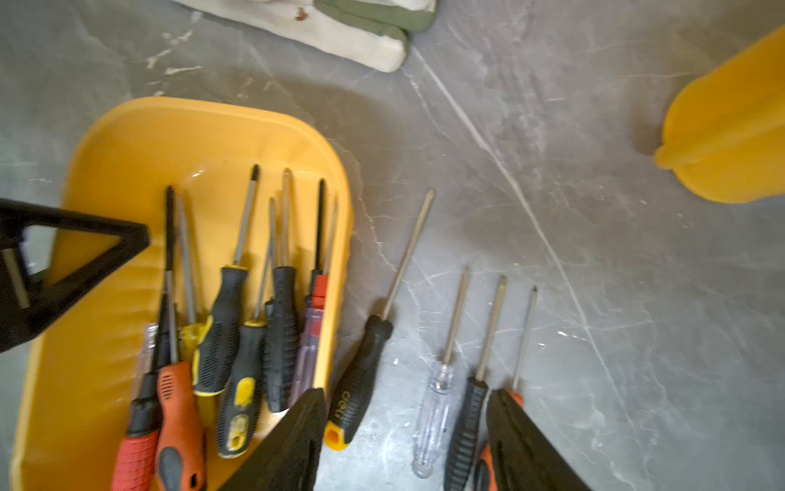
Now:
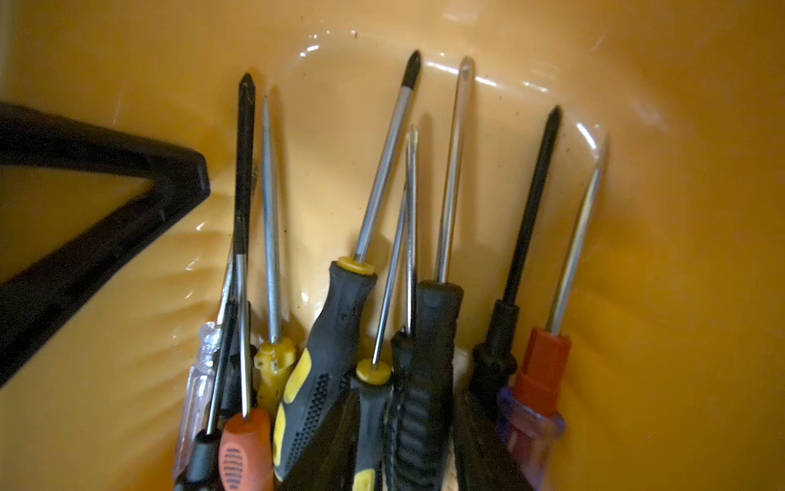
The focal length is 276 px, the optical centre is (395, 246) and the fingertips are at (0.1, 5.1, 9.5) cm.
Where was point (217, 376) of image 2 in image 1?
[155, 343]
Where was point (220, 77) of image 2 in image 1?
[154, 188]
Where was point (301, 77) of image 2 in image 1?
[197, 184]
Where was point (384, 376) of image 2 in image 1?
[261, 324]
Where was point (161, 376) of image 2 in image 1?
[121, 356]
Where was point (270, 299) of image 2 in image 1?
[189, 301]
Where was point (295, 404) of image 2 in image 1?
[204, 342]
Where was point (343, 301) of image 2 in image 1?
[228, 284]
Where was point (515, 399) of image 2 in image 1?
[310, 308]
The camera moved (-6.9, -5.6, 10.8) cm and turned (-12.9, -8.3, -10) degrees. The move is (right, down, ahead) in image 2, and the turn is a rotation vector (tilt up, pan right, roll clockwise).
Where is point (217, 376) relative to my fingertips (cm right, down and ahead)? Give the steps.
Same point in image 1: (155, 343)
Lens distortion: small
Without the rotation = (155, 343) rotated by (12.9, 8.3, 10) degrees = (218, 238)
Parallax in y = 238 - 376 = -138 px
Pixels from centre = 238 - 246 = -8 px
Depth = (focal length · move down - pixels from centre · move ahead) / parallax = (276 · (-5.6) - (-8) · 10.8) / (-138) = (-1545.6 - (-86.4)) / (-138) = -1459.2 / (-138) = 10.6 cm
Right of the camera ≈ -6.9 cm
Down from the camera ≈ 4.7 cm
From the fingertips = (right, down, depth) - fingertips = (-6.9, 4.7, 10.6) - (0.1, 5.1, 9.5) = (-7.0, -0.4, 1.1) cm
Would closing now pinch that exact spot? no
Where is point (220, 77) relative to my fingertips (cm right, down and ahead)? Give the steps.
Same point in image 1: (154, 188)
Lens distortion: small, but non-square pixels can throw off triangulation
Depth by eye ≈ 9.4 cm
Right of the camera ≈ -6.0 cm
Down from the camera ≈ -5.4 cm
From the fingertips = (right, down, depth) - fingertips = (-6.0, -5.4, 9.4) - (0.1, 5.1, 9.5) = (-6.1, -10.5, -0.1) cm
Would closing now pinch that exact spot? no
